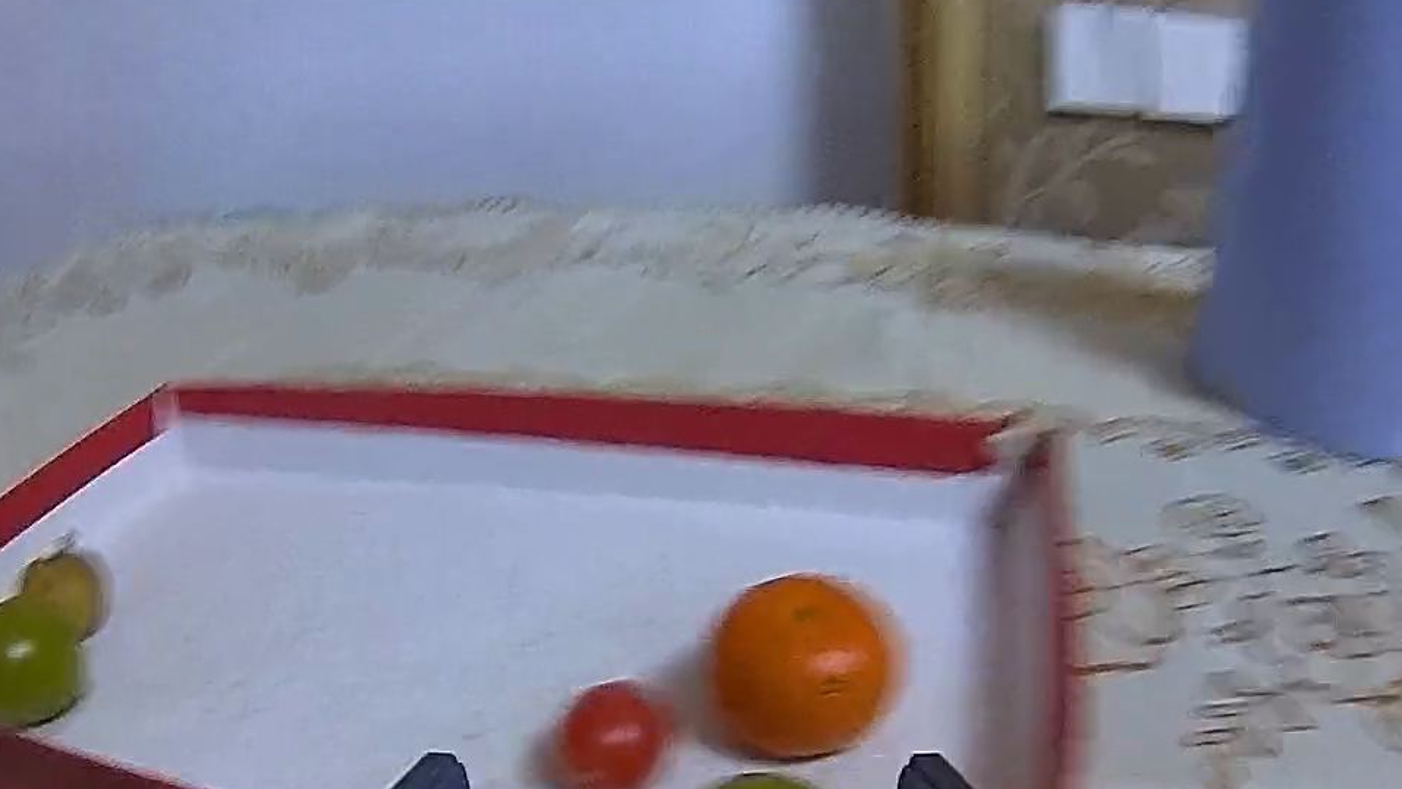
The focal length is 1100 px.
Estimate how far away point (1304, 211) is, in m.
0.365
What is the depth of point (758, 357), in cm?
48.3
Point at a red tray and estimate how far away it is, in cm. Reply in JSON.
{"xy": [9, 756], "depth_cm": 21.9}
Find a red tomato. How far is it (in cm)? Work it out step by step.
Location: (610, 744)
Edge pixels: (562, 715), (655, 774)
Span in the image = √((655 − 562)² + (774 − 715)²) = 110 px
True span ≈ 2.4 cm
Depth = focal length × true span ÷ span in the image = 1100 × 2.4 ÷ 110 = 24.0 cm
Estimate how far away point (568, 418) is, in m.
0.360
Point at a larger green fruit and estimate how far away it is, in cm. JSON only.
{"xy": [24, 660], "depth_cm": 25.1}
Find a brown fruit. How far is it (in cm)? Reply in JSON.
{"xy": [63, 587], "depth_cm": 28.8}
